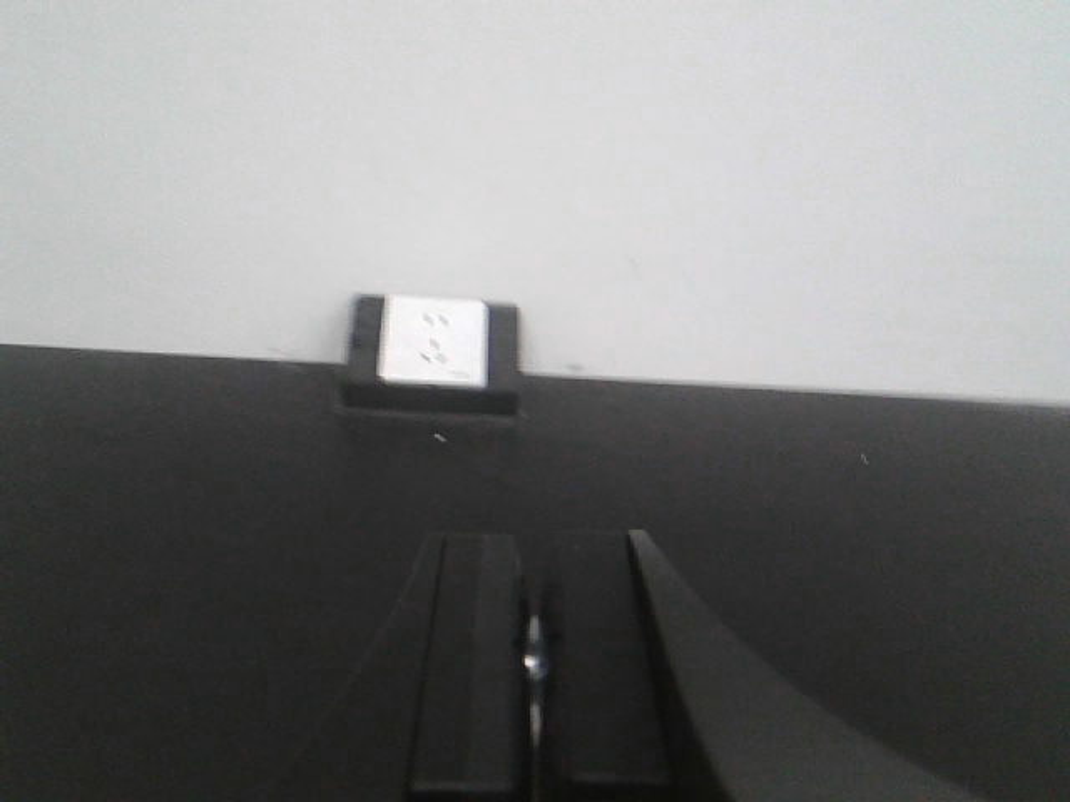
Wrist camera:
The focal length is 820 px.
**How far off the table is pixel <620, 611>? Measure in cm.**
It's 25.8 centimeters up.

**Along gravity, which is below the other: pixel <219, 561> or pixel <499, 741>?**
It's pixel <219, 561>.

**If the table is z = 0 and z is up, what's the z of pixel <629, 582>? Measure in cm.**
It's 25.8 centimeters up.

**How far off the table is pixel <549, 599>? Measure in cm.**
It's 25.7 centimeters up.

